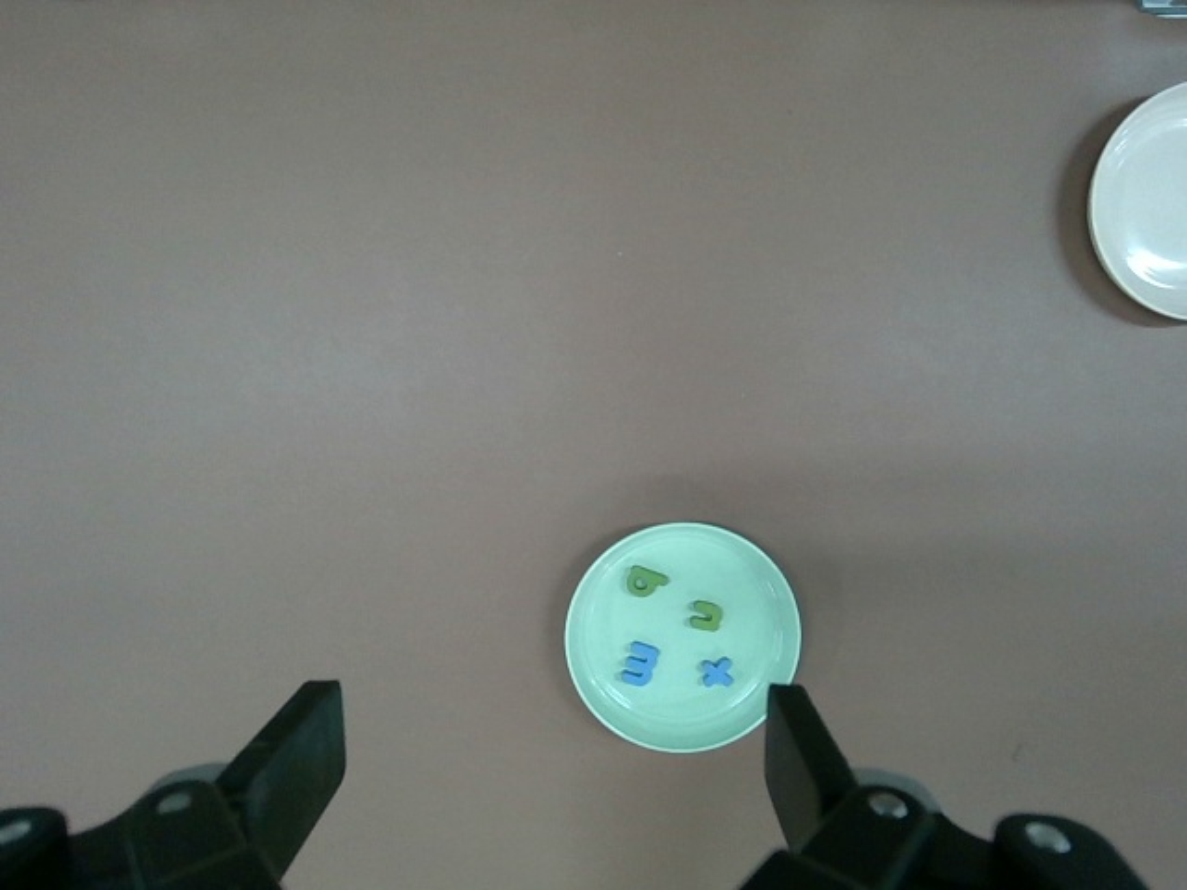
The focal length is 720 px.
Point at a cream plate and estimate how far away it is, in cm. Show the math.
Location: (1150, 177)
Endpoints: (1136, 108), (1136, 301)
Size in the image = 301 - 108 = 193 px
Physical size ≈ 16.0 cm
Distance from the camera = focal length * physical size / size in the image = 720 * 16.0 / 193 = 59.7 cm
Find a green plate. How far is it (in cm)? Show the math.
Location: (765, 629)
Endpoints: (613, 730), (749, 542)
Size in the image = sqrt((749 - 613)^2 + (730 - 542)^2) = 232 px
Physical size ≈ 20.0 cm
Distance from the camera = focal length * physical size / size in the image = 720 * 20.0 / 232 = 62.1 cm
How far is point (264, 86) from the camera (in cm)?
60.1
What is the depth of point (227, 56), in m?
0.599
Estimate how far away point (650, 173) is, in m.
0.611
